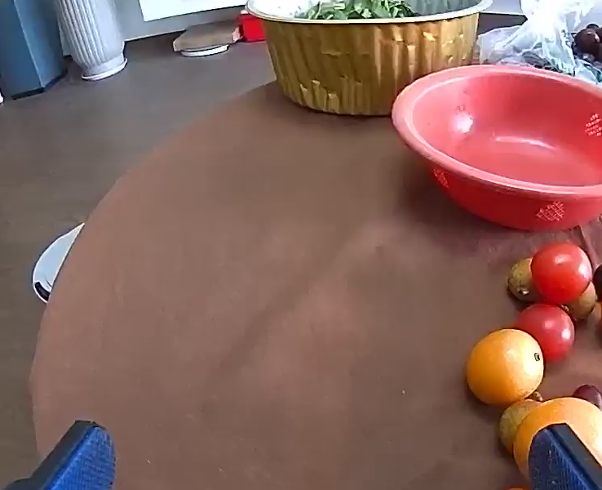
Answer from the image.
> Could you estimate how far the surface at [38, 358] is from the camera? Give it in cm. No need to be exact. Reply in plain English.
The surface at [38, 358] has a depth from the camera of 29 centimeters.
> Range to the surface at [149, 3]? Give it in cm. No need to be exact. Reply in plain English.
The surface at [149, 3] sits 195 centimeters from the camera.
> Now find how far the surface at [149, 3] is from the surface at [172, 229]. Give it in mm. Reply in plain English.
The real-world distance between the surface at [172, 229] and the surface at [149, 3] is approximately 1975 millimeters.
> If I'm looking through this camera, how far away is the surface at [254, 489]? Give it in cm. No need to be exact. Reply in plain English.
From where the picture was taken, the surface at [254, 489] is about 21 centimeters away.
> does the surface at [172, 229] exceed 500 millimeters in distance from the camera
No.
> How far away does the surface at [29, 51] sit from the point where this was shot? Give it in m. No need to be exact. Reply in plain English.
In this image, the depth of the surface at [29, 51] is roughly 2.06 meters.
